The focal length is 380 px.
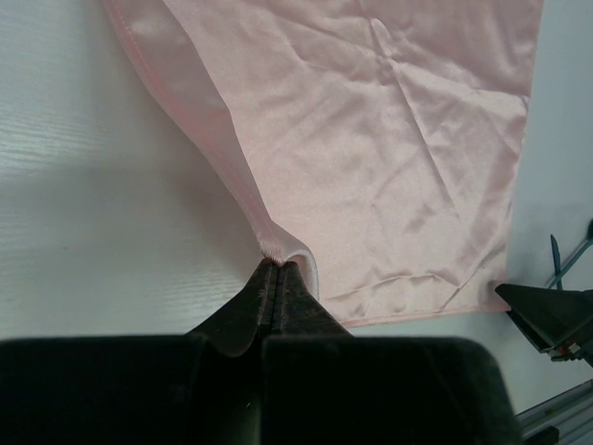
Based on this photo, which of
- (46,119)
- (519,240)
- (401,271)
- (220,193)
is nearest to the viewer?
(46,119)

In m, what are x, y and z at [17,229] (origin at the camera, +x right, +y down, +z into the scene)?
(-0.151, 0.004, 0.201)

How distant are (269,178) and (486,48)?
291 mm

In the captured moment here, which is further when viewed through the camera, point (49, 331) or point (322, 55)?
point (322, 55)

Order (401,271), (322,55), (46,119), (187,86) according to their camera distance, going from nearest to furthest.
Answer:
(46,119) < (187,86) < (322,55) < (401,271)

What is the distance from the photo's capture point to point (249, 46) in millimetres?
256

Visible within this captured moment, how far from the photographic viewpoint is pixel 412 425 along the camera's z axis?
1.14 inches

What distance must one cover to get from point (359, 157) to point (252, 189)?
0.10 metres

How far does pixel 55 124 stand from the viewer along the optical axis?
20.4 centimetres

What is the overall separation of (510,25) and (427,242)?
0.26 metres

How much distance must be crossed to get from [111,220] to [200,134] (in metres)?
0.08

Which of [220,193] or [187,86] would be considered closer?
[187,86]

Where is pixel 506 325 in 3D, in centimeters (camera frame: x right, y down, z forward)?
(26.9, 13.2, 47.8)

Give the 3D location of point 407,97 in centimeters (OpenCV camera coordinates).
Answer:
(10.0, -11.3, 33.9)

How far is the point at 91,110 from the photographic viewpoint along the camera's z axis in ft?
0.70

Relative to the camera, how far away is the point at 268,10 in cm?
25.9

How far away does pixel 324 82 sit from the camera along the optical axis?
290mm

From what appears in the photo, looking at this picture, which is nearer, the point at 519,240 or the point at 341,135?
the point at 341,135

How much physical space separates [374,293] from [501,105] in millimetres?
265

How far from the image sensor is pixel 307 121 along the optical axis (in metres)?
0.29

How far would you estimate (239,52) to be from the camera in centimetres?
25.3

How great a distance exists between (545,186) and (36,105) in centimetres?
55.5

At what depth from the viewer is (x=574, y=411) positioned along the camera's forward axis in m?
0.62
